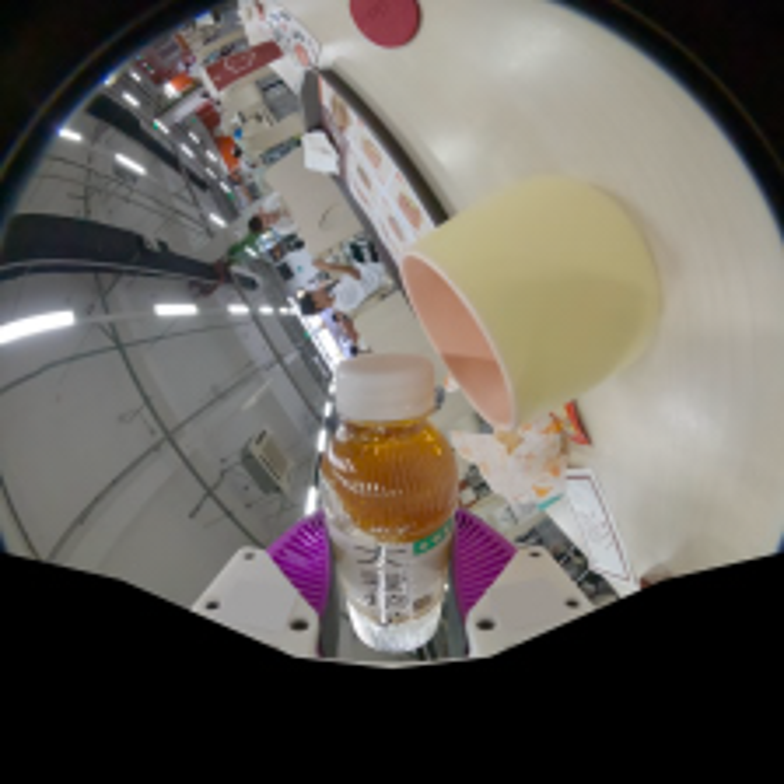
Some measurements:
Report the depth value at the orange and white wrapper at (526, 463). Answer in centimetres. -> about 26.4 centimetres
